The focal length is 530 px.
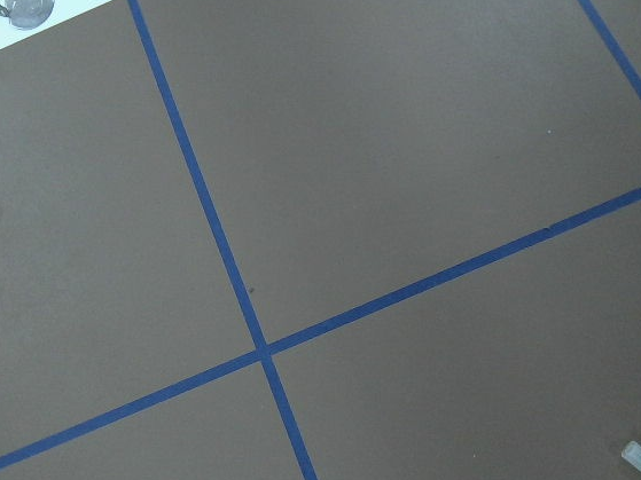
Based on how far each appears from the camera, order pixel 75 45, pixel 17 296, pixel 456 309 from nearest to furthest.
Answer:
1. pixel 456 309
2. pixel 17 296
3. pixel 75 45

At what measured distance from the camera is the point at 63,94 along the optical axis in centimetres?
53.8

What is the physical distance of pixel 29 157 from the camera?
0.525 meters

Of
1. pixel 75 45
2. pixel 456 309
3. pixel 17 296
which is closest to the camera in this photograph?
pixel 456 309

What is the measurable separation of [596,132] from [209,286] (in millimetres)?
375

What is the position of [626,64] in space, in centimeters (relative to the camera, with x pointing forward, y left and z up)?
(49.6, -28.1, 16.1)

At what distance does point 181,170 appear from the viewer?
50.8cm

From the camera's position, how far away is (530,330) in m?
0.448

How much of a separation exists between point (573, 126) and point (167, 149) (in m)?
0.377

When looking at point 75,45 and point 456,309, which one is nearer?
point 456,309

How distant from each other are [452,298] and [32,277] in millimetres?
387

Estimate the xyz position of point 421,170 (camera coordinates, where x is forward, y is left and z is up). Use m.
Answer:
(0.489, -0.092, 0.064)

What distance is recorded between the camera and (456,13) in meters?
0.522

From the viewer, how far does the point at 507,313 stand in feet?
1.486

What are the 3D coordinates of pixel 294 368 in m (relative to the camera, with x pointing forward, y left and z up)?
(0.457, 0.023, -0.111)

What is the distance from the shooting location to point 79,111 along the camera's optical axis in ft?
1.746

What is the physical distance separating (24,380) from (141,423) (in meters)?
0.118

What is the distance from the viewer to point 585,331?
44.5 cm

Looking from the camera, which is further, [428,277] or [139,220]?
[139,220]

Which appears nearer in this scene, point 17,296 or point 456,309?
point 456,309

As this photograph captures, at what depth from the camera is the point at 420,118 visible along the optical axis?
50.1cm

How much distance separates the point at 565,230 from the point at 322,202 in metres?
0.213

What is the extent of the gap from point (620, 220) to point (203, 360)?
0.381 m
